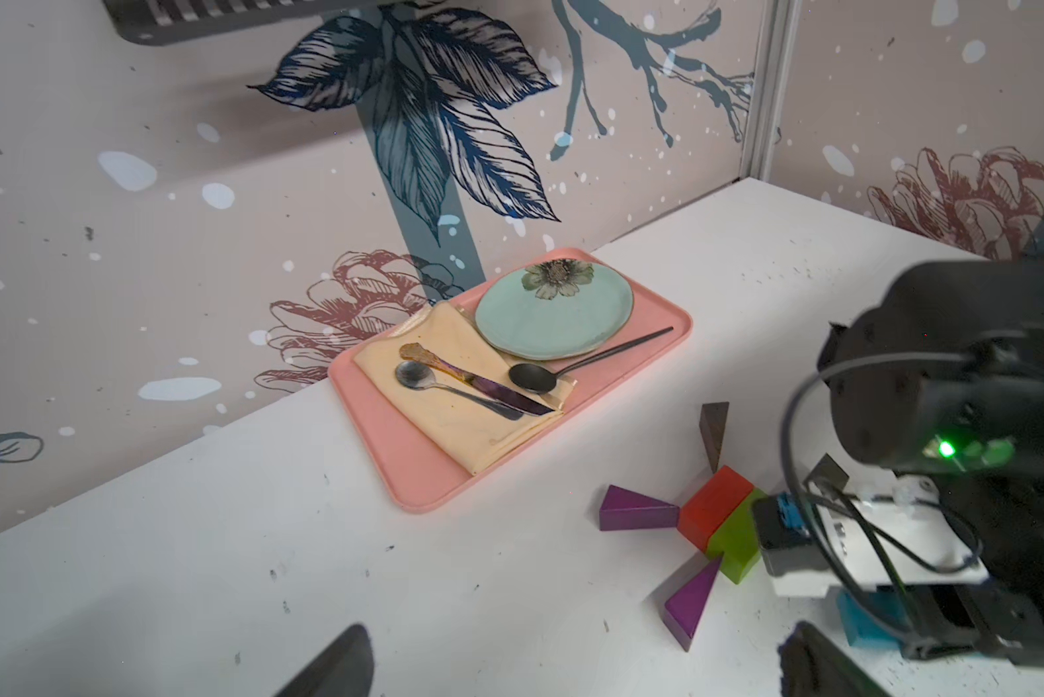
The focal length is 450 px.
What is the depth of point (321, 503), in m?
0.419
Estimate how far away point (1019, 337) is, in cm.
13.4
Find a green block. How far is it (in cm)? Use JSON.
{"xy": [734, 541], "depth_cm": 32.9}
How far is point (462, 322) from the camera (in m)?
0.553
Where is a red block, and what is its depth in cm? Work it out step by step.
Pixel: (725, 492)
Endpoints: (687, 537), (737, 473)
Size in the image = sqrt((737 - 687)^2 + (537 - 473)^2) = 81 px
True size: about 6.4 cm
Depth = focal length * true size / size in the image = 450 * 6.4 / 81 = 35.6 cm
